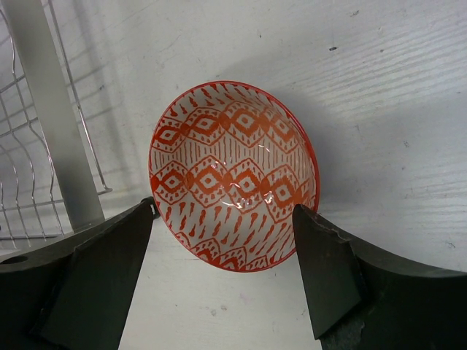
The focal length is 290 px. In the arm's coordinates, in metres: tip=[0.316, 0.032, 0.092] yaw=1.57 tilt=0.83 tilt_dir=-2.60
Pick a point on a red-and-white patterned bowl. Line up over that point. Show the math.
Red-and-white patterned bowl: pixel (232, 160)
Going straight down, the gripper lands at: (272, 185)
Gap right in the picture ~ -0.031 m
Gap up in the picture ~ 0.016 m
Picture right, in the arm's axes = (cos(yaw), sin(yaw)) = (cos(1.57), sin(1.57)) = (0.001, 1.000)
Picture up, in the arm's axes = (-sin(yaw), cos(yaw)) = (-1.000, 0.001)
Move = gap right * picture right + gap up * picture up = -0.031 * (0.001, 1.000) + 0.016 * (-1.000, 0.001) = (-0.016, -0.031) m
New position = tip + move = (0.316, 0.032) + (-0.016, -0.031) = (0.300, 0.001) m
Distance to move = sqrt((-0.016)**2 + (-0.031)**2) = 0.035 m
Lined up before moving (within 0.02 m)? 0.035 >= 0.02, so no
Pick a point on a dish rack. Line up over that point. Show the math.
Dish rack: pixel (34, 216)
Going straight down, the gripper lands at: (272, 185)
Gap right in the picture ~ -0.370 m
Gap up in the picture ~ -0.095 m
Picture right, in the arm's axes = (cos(yaw), sin(yaw)) = (cos(1.57), sin(1.57)) = (0.001, 1.000)
Picture up, in the arm's axes = (-sin(yaw), cos(yaw)) = (-1.000, 0.001)
Move = gap right * picture right + gap up * picture up = -0.370 * (0.001, 1.000) + (-0.095) * (-1.000, 0.001) = (0.095, -0.370) m
New position = tip + move = (0.316, 0.032) + (0.095, -0.370) = (0.411, -0.338) m
Distance to move = sqrt(0.095**2 + (-0.370)**2) = 0.382 m
Lined up before moving (within 0.02 m)? 0.382 >= 0.02, so no
